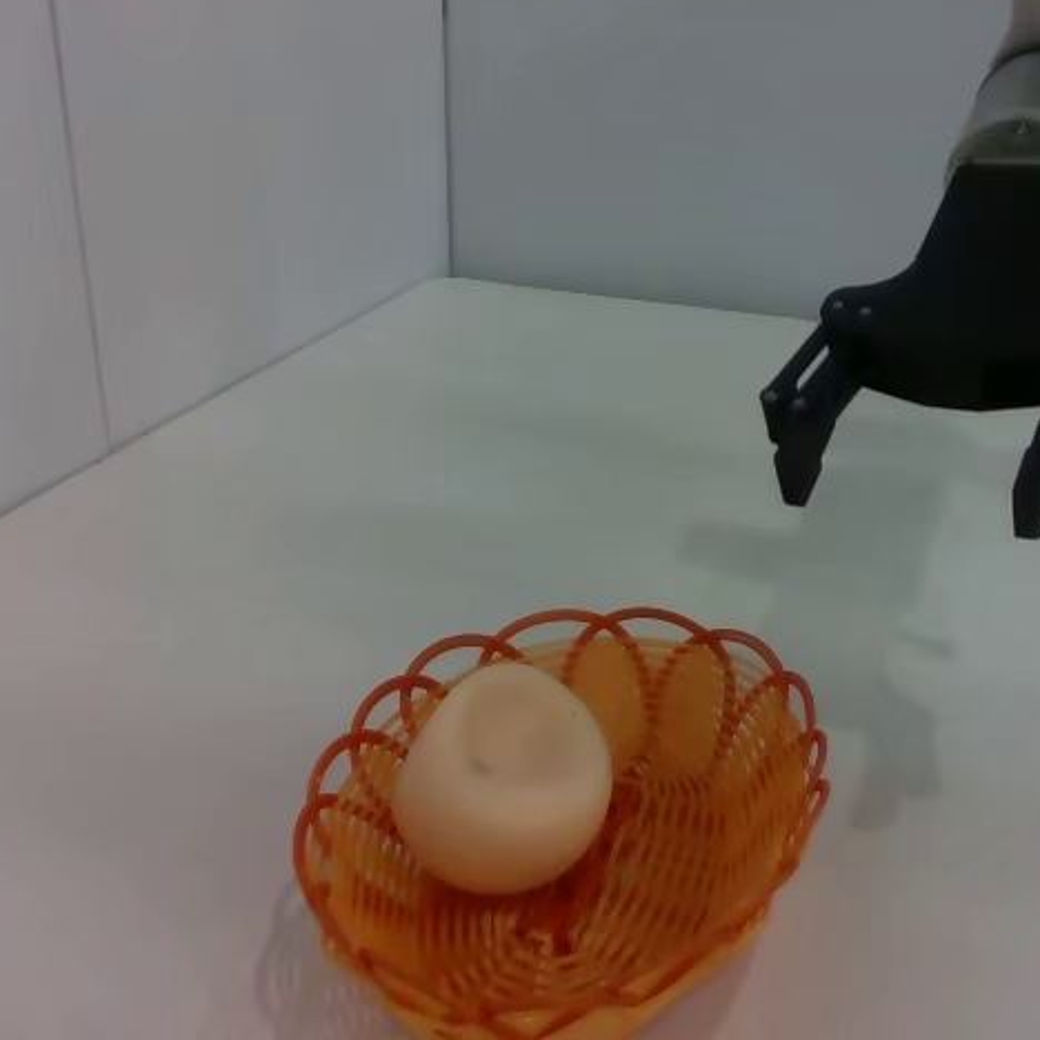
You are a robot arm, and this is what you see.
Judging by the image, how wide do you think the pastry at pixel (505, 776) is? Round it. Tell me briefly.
The estimated width of the pastry at pixel (505, 776) is 5 centimeters.
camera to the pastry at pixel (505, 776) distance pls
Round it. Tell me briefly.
The depth of the pastry at pixel (505, 776) is 35 centimeters.
